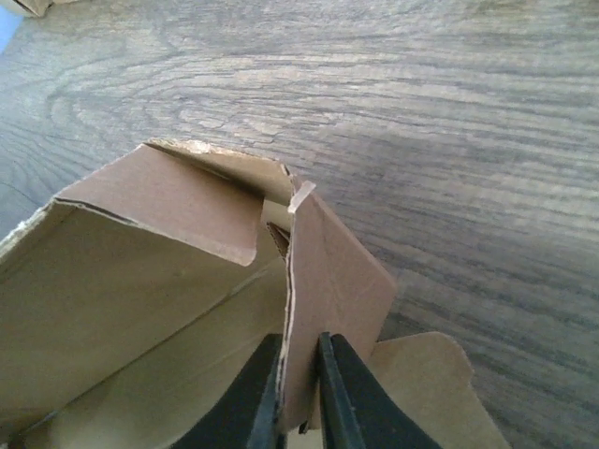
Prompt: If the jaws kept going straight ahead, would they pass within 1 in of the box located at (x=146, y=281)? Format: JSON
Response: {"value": false}

